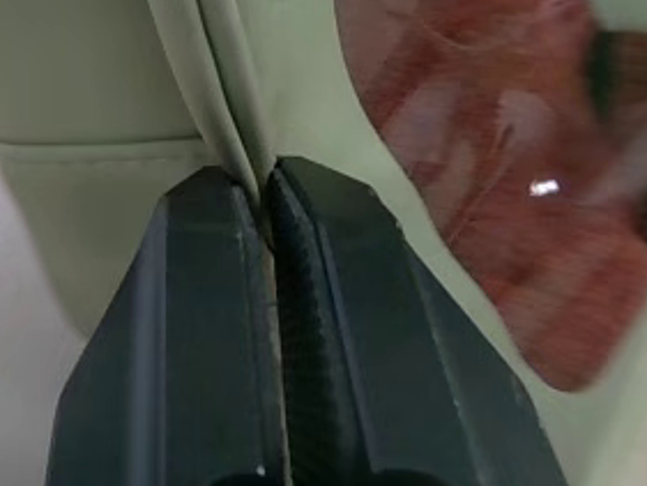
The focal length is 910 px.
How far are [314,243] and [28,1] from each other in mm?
53

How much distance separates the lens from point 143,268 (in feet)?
0.246

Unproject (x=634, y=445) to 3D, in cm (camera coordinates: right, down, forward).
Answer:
(5.1, 3.3, 16.8)

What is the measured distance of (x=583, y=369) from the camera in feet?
0.567

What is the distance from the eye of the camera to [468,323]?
0.075 m

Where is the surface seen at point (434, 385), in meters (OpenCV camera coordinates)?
(0.007, 0.010, 0.068)

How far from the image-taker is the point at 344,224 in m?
0.081

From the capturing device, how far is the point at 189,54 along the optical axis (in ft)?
0.297

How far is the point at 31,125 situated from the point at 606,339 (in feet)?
0.370

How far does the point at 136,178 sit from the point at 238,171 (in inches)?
0.87

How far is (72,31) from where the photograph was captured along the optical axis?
10.5 centimetres

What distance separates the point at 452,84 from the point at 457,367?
0.104 m

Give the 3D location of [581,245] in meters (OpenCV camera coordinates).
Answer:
(0.048, 0.000, 0.183)

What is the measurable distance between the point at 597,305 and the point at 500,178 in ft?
0.094

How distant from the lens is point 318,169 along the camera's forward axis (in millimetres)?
92

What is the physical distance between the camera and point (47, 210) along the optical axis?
0.122m

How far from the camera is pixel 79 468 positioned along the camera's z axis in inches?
2.48
